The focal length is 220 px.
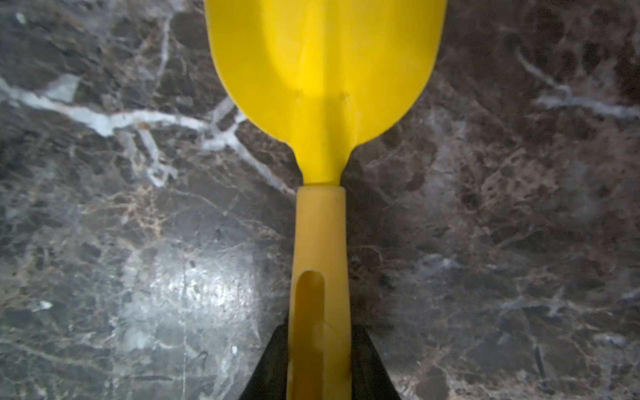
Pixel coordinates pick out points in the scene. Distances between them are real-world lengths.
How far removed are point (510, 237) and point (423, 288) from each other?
4.1cm

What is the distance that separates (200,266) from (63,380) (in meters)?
0.08

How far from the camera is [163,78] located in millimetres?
83

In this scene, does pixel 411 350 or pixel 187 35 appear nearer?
pixel 187 35

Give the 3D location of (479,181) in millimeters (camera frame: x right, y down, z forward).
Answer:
(65, -9, 90)

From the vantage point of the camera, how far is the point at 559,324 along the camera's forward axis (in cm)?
10.0

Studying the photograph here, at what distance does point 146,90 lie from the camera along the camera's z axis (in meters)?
0.08

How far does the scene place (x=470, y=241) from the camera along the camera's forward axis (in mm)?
94

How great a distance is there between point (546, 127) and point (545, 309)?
0.07m

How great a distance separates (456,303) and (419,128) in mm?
72

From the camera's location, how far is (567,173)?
0.09 m

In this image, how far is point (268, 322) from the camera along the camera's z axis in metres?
0.10

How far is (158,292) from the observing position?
9.5 centimetres

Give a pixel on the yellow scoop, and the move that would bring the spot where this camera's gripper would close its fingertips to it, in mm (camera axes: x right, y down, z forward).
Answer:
(322, 69), offset (1, -92, -23)

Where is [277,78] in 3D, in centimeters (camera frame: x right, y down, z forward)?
(-1.3, -3.8, 7.1)

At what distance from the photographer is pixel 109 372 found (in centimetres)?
10.1
